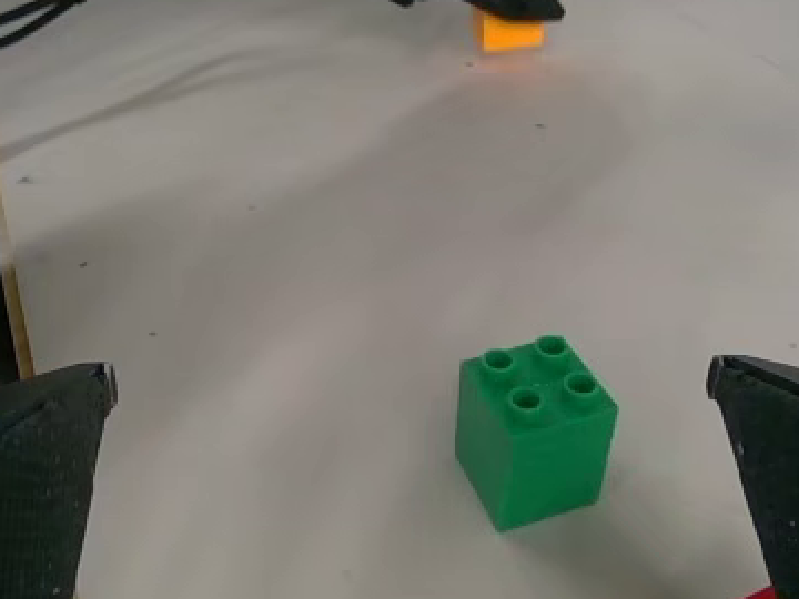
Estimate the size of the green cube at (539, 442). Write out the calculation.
Physical span ≈ 4.9 cm
Edge pixels: (510, 348), (561, 511)
Apparent span = √((561 - 510)² + (511 - 348)²) = 171 px
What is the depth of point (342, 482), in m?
0.261
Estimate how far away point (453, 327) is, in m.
0.312
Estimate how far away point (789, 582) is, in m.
0.087
